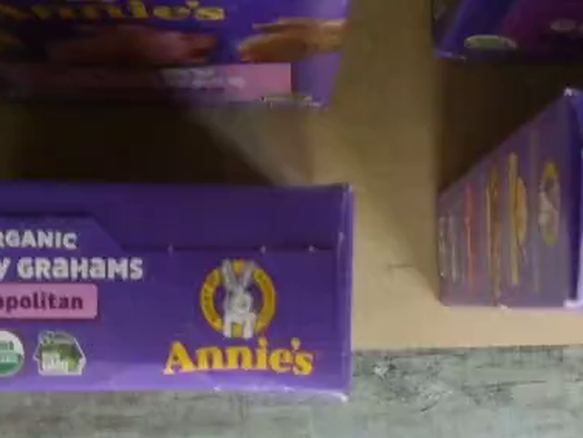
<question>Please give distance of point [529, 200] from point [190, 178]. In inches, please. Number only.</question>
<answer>7.6</answer>
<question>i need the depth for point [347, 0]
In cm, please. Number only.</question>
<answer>25.3</answer>
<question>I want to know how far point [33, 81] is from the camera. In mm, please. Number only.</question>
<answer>344</answer>
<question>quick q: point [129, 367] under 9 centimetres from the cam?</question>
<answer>no</answer>
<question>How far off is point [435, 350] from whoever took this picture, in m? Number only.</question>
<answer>0.460</answer>
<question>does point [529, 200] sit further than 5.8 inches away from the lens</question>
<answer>yes</answer>
